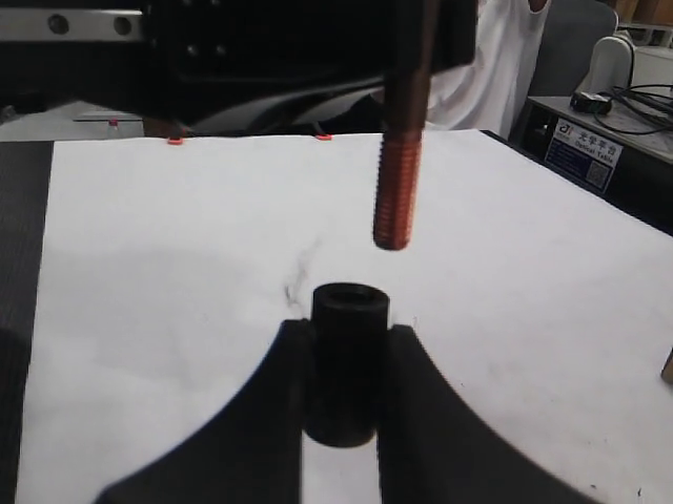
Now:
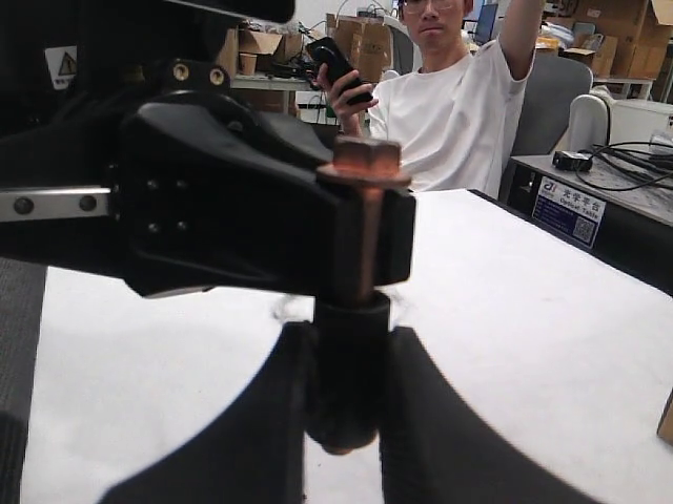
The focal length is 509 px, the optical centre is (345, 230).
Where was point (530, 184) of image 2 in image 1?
[545, 126]
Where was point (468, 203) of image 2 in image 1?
[479, 143]
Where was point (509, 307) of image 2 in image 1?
[517, 248]
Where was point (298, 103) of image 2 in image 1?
hidden
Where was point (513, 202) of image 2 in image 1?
[526, 145]
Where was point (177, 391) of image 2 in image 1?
[180, 316]
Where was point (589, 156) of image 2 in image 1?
[608, 99]
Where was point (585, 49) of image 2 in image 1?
out of view
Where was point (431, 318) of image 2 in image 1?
[438, 256]
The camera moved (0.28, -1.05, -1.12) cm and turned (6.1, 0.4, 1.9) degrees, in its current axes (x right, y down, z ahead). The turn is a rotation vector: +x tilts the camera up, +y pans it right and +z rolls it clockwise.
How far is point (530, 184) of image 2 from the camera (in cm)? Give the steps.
Same point in image 1: (545, 126)
Lens distortion: small
Corrected for the turn = (545, 126) rotated by (-6.1, -0.4, -1.9) degrees = (535, 175)
Parallax in y = 175 - 184 = -9 px, too small to triangulate
Depth by eye ≈ 77.5 cm
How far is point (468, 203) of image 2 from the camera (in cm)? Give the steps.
Same point in image 1: (479, 143)
Lens distortion: small
Corrected for the turn = (479, 143) rotated by (-6.1, -0.4, -1.9) degrees = (471, 194)
Parallax in y = 194 - 203 = -9 px, too small to triangulate
Depth by eye ≈ 75.8 cm
